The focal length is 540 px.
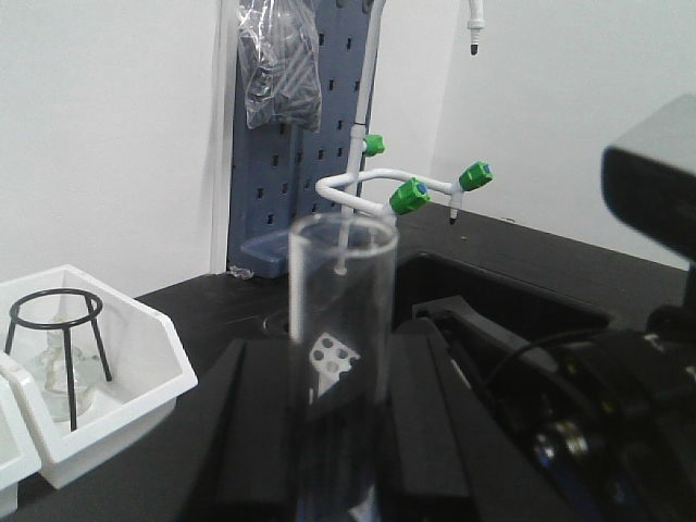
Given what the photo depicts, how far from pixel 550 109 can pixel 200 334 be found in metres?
1.10

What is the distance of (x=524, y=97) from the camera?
1.45 meters

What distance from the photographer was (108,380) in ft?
2.05

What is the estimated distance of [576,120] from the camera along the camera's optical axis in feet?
4.53

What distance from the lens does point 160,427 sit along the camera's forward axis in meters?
0.09

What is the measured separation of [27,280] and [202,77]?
38.8cm

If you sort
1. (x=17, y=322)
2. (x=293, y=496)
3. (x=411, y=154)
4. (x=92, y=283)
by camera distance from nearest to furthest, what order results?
(x=293, y=496) → (x=17, y=322) → (x=92, y=283) → (x=411, y=154)

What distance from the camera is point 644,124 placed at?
0.582 ft

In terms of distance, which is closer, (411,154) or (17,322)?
(17,322)

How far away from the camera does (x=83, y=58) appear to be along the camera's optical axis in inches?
26.07

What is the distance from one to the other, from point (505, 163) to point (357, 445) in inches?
59.76

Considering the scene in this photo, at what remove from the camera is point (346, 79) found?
1083mm

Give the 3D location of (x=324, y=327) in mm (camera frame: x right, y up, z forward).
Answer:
(-3, -15, 92)

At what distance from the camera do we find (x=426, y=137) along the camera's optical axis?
1.57 meters

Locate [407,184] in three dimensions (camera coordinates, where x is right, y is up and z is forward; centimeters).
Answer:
(9.4, 8.1, 75.9)

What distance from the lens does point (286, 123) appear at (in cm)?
88.9

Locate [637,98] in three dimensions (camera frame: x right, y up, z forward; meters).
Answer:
(0.703, 0.342, 1.289)

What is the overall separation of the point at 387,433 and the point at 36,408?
45.2cm

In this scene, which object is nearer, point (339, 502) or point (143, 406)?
point (339, 502)

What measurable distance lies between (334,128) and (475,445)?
1.05 m

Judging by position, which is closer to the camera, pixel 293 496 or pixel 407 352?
pixel 293 496

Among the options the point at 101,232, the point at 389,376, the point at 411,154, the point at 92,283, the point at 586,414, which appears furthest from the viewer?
the point at 411,154

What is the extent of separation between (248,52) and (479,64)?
2.892 feet
